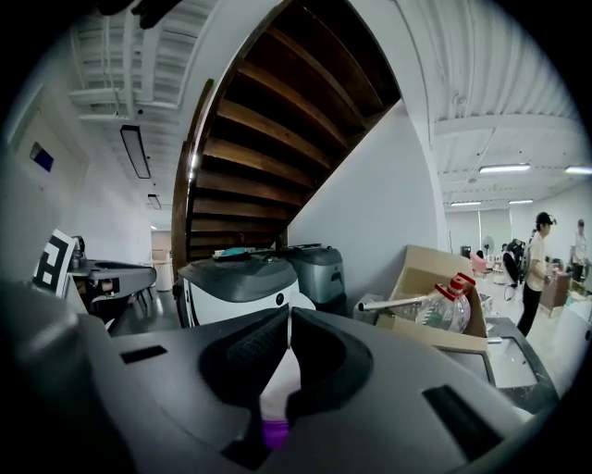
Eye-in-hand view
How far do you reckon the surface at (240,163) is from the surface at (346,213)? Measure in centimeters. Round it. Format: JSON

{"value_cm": 108}

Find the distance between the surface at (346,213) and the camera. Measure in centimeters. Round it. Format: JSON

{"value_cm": 136}

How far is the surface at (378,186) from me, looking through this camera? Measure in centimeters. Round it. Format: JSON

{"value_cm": 113}

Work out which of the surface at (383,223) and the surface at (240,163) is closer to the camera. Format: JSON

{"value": "surface at (240,163)"}

